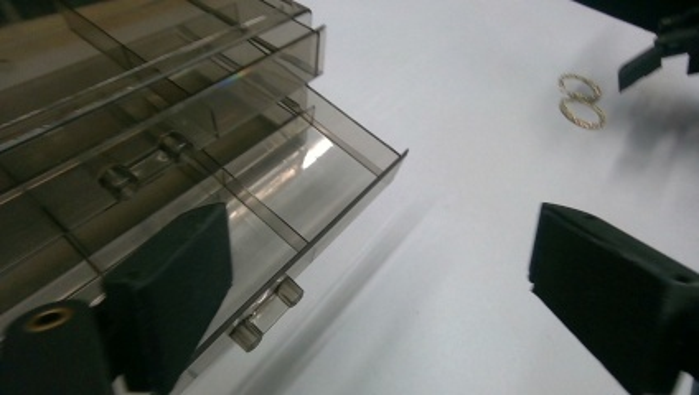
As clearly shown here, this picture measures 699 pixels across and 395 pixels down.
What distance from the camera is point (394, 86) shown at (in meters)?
0.340

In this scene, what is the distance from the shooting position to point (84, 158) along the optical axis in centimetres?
12.6

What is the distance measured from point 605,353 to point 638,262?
21mm

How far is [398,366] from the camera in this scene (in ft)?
0.637

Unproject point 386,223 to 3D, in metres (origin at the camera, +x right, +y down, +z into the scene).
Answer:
(0.025, 0.017, 0.248)

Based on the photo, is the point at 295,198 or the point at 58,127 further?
the point at 295,198

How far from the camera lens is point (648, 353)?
6.1 cm

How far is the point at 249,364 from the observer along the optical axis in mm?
186

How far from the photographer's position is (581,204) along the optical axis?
281 millimetres

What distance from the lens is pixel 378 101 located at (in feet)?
1.063

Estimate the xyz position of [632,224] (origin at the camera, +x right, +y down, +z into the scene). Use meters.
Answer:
(0.220, 0.021, 0.276)

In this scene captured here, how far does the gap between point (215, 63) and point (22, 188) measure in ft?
0.291

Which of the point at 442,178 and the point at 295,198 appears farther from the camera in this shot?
the point at 442,178

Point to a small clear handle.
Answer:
(269,313)

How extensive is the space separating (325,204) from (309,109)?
0.066 metres

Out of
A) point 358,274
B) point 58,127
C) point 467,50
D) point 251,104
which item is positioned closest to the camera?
point 58,127

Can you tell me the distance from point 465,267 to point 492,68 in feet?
0.805

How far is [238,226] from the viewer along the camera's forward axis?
232 millimetres
